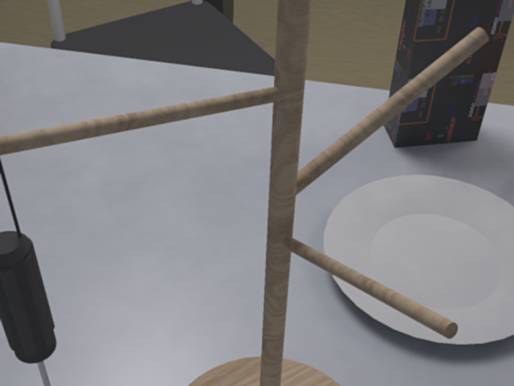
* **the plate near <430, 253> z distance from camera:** 66.3 cm
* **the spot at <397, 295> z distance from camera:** 29.1 cm
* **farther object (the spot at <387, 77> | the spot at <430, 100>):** the spot at <387, 77>
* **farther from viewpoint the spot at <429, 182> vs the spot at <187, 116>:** the spot at <429, 182>
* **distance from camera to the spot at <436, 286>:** 63.4 cm
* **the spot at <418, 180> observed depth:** 72.2 cm
